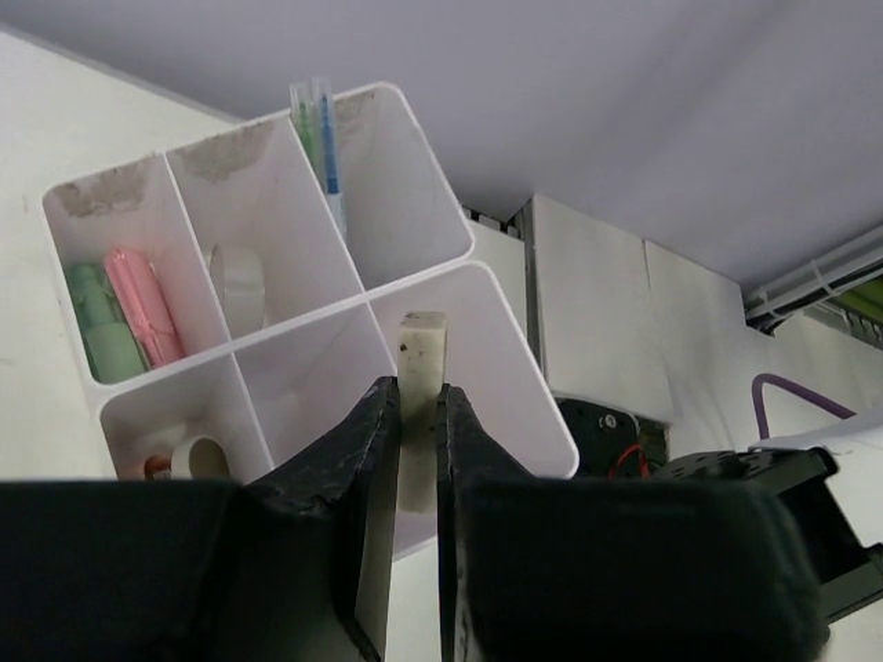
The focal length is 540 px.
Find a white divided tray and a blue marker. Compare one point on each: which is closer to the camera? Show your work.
White divided tray: at (271, 389), depth ~ 26.7 cm
Blue marker: at (323, 97), depth ~ 23.7 cm
Compare the depths: 23.7 < 26.7
Answer: blue marker
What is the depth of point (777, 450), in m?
0.27
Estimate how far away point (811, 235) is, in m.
0.52
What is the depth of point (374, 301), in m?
0.22
